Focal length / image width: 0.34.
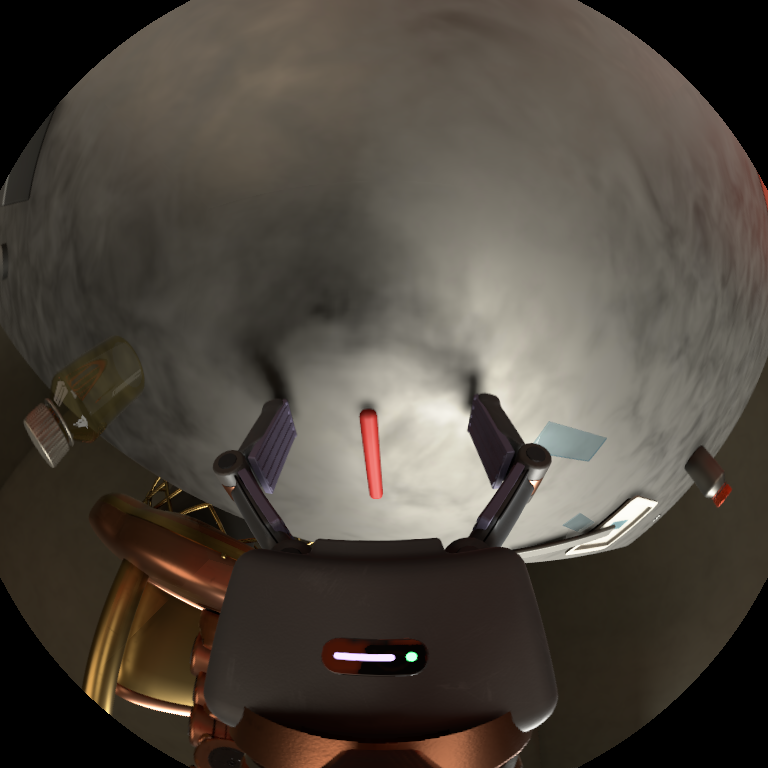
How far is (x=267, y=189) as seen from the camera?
0.08 m

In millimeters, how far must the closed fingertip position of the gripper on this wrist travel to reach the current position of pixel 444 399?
36

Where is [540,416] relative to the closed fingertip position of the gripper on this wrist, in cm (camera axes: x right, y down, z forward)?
(10.4, 0.5, 1.2)

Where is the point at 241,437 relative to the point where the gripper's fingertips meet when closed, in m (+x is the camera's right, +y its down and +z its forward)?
(-0.095, 0.020, 0.020)

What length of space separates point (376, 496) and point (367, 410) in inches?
2.91

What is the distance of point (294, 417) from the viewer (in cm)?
14.6

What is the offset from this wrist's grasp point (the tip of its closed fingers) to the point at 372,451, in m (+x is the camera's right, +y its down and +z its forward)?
(-0.005, 0.023, 0.013)

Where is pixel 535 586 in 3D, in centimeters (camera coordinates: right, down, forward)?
(143.9, 192.4, 162.5)

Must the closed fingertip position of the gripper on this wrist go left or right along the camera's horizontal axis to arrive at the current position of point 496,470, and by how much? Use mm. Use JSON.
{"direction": "right", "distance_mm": 50}

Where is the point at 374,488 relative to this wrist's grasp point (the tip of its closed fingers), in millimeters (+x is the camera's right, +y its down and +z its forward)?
(-5, 55, 32)

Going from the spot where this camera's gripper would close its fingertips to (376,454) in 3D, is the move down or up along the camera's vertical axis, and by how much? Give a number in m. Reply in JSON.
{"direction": "down", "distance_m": 0.025}

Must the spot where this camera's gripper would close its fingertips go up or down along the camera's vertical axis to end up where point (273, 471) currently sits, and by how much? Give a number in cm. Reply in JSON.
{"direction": "down", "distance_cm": 2.3}

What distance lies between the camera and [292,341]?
122mm

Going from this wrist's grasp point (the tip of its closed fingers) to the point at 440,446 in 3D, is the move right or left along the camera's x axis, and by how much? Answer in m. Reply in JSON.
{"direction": "right", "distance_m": 0.037}

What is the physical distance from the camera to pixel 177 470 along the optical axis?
182 mm

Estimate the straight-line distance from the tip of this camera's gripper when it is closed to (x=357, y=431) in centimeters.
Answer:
2.4

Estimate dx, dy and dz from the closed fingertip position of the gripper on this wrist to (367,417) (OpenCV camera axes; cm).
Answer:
(-0.7, 0.1, 0.1)

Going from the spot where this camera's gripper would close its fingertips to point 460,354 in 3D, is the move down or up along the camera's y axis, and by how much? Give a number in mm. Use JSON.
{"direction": "up", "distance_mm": 31}
